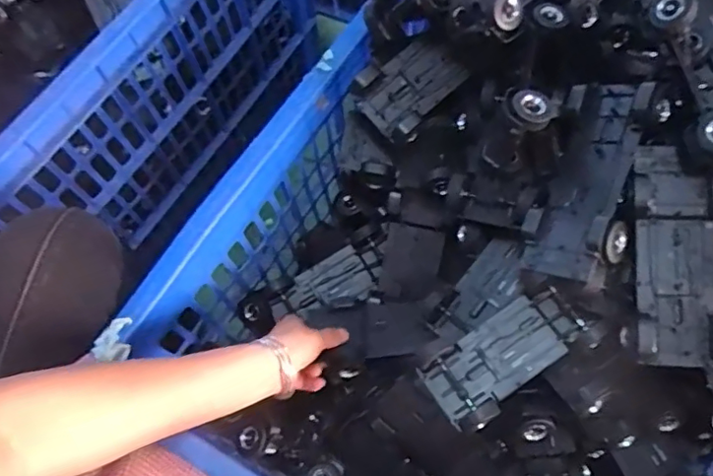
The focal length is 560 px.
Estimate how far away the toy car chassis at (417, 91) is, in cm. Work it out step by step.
Opposite edges: (369, 122), (444, 47)
Physical size: about 11.3 cm
Size in pixels = sqrt((444 - 369)^2 + (122 - 47)^2) = 106 px
Depth = focal length * physical size / size in pixels = 560 * 11.3 / 106 = 59.7 cm
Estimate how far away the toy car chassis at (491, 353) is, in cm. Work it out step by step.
Opposite edges: (440, 410), (561, 305)
Physical size: about 15.0 cm
Size in pixels = sqrt((561 - 440)^2 + (410 - 305)^2) = 160 px
Depth = focal length * physical size / size in pixels = 560 * 15.0 / 160 = 52.5 cm
